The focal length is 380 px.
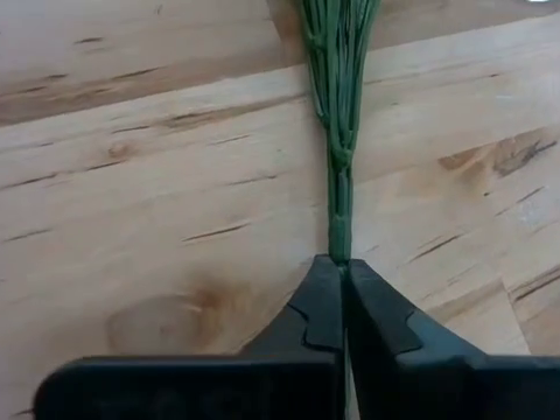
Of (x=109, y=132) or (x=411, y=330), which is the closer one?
(x=411, y=330)

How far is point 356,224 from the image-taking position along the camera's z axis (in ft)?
0.338

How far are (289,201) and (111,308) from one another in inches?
2.00

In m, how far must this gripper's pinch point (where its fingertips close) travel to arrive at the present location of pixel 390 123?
0.048

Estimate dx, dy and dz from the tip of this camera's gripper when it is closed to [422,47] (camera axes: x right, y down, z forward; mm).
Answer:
(27, -72, 8)

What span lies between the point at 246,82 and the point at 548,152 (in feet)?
0.322

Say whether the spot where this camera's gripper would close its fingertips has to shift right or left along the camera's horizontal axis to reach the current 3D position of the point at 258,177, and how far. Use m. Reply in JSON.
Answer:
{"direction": "left", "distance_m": 0.024}

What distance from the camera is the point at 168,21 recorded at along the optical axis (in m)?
0.108

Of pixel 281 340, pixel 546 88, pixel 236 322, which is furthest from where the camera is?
pixel 546 88

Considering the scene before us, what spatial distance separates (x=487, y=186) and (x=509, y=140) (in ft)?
0.059

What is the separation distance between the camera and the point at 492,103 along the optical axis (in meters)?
0.116

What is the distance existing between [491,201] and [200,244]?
3.38 inches

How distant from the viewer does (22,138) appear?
0.097 meters

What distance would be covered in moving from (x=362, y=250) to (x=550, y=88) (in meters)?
0.088

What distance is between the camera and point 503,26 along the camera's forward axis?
122 mm

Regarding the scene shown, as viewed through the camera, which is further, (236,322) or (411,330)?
(236,322)

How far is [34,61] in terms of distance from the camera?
101 mm

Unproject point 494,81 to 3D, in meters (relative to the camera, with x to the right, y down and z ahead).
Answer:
(0.070, -0.042, 0.118)

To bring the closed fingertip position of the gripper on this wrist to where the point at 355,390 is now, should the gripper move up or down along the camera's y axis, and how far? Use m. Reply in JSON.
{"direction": "down", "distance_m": 0.024}

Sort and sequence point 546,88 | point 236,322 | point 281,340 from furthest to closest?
1. point 546,88
2. point 236,322
3. point 281,340

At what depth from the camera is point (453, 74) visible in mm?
116

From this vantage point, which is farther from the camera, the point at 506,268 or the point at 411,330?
the point at 506,268

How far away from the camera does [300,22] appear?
0.369 ft

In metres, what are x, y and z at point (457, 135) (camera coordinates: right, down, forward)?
(0.055, -0.023, 0.112)

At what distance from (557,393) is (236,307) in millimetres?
72

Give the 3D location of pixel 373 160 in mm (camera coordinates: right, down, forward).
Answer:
(27, -14, 107)

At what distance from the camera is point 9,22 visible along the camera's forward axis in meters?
0.102
